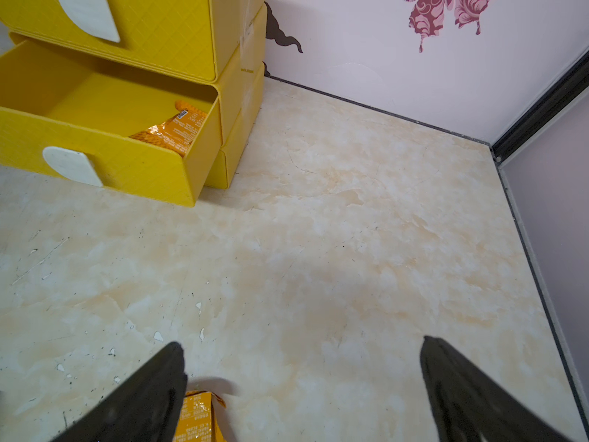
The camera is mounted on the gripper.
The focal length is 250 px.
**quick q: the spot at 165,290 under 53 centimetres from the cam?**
yes

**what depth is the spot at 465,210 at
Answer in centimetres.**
41.5 centimetres

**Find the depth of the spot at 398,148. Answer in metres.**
0.468 metres

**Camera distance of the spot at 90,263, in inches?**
11.1 inches

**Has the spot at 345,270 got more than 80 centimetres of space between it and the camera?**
no

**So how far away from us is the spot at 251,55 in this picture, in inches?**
12.5 inches

